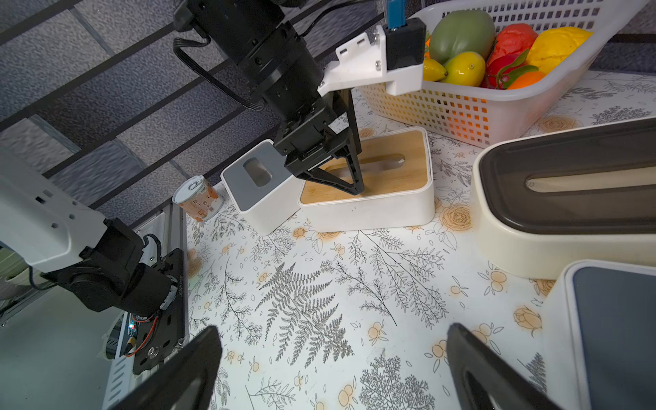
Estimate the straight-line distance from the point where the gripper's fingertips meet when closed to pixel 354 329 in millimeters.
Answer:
172

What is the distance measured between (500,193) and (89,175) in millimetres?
754

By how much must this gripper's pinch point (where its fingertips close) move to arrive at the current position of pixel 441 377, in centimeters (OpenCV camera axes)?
(9.4, 8.7, 10.3)

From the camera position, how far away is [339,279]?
29.4cm

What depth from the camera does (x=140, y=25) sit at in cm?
43.7

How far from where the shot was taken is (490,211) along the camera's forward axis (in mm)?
204

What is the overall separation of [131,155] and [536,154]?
0.733 m

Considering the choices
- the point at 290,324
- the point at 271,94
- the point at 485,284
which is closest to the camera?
the point at 271,94

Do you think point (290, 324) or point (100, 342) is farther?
point (100, 342)

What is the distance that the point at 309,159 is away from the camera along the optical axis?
22.8cm

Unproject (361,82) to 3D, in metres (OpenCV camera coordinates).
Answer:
(0.026, -0.101, 0.200)

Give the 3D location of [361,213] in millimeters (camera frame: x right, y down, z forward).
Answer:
(40, 8, 304)

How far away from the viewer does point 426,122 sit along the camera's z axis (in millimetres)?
398

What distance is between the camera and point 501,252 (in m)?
0.213

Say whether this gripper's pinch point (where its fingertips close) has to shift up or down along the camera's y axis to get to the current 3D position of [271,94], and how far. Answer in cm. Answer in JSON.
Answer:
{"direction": "up", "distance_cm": 14.6}

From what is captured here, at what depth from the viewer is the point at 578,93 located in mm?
336

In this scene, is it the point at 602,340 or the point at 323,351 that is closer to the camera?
the point at 602,340

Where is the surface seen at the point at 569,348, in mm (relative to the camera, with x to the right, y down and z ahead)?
(149, 82, 143)

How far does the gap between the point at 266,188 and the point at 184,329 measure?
0.747 feet

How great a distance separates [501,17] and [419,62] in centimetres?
38.8

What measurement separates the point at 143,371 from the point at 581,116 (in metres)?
0.673

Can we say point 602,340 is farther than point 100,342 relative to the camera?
No

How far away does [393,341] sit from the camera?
22.9cm

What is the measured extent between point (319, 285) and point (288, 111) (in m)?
0.200

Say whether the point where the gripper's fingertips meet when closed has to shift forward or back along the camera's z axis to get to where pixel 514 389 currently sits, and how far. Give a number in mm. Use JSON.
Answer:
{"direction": "back", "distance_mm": 39}

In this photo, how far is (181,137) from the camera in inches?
22.19

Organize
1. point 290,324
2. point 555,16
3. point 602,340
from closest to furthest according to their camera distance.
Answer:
point 602,340, point 290,324, point 555,16
